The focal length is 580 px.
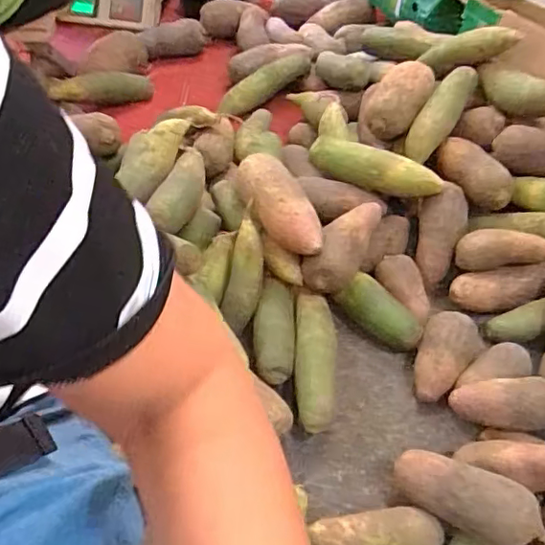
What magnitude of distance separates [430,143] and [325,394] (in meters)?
0.440

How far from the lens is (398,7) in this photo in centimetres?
123.0

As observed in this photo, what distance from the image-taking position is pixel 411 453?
64.4 centimetres

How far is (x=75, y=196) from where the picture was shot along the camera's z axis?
7.33 inches

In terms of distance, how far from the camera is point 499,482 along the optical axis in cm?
57.9

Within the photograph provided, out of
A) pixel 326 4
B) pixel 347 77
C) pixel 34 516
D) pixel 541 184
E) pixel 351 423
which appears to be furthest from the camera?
pixel 326 4

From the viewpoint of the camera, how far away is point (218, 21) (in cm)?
135.8

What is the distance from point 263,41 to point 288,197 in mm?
621

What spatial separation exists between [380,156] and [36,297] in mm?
728

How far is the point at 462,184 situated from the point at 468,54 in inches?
9.28

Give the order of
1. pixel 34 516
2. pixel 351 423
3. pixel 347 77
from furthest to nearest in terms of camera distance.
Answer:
pixel 347 77
pixel 351 423
pixel 34 516

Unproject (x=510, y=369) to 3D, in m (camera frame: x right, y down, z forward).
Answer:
(0.297, 0.121, 0.718)

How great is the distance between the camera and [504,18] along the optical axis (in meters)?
0.927

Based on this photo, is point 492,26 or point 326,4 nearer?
point 492,26

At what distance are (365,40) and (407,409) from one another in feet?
2.498

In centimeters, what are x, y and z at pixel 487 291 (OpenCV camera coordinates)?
(30.3, 2.8, 81.8)

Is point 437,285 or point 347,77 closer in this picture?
point 437,285

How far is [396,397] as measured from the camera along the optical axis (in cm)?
75.6

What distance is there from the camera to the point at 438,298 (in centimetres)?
84.2

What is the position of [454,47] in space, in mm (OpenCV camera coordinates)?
(296, -365, 958)

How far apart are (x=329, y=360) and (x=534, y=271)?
0.328 metres

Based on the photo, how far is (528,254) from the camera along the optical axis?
2.675 feet
